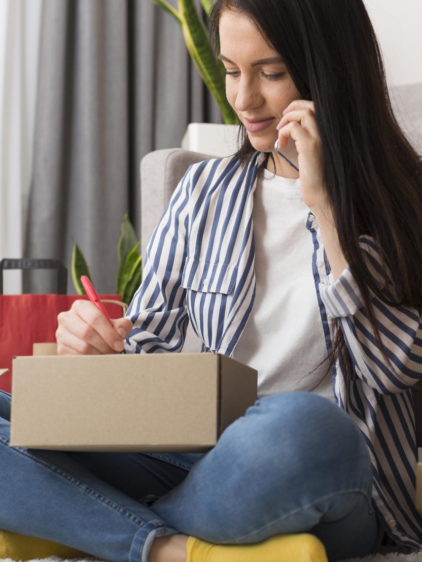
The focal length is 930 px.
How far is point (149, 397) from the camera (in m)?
0.940
